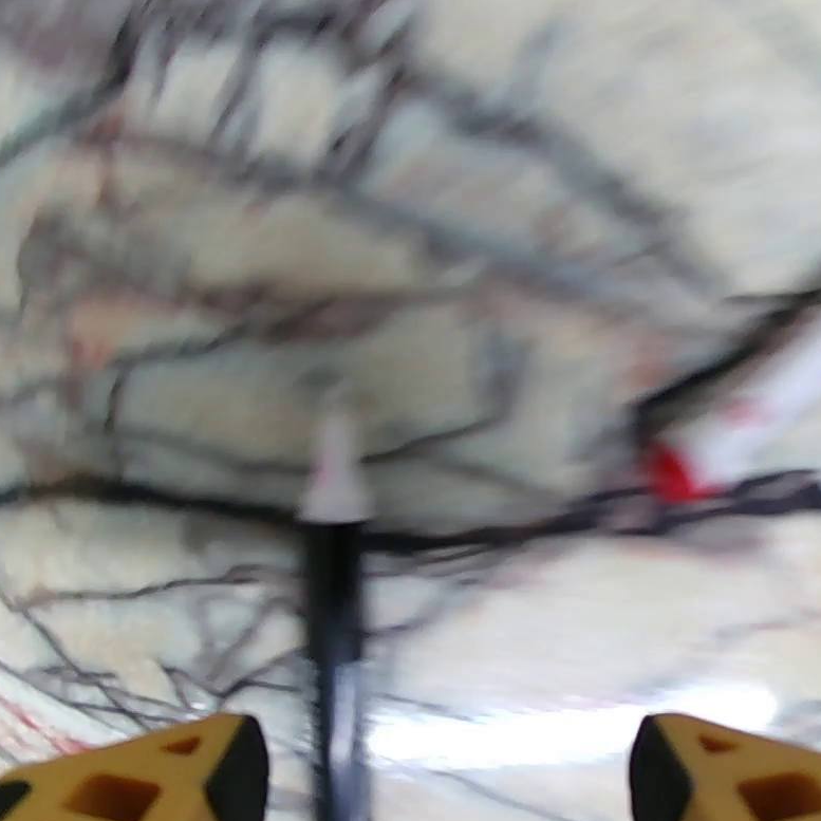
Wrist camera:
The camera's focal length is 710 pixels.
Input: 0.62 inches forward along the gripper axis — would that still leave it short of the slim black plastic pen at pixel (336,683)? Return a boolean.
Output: True
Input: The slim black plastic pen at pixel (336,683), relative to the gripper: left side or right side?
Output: Left
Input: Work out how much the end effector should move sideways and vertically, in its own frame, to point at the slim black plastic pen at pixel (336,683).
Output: 0.7 inches to the left, then 1.3 inches down
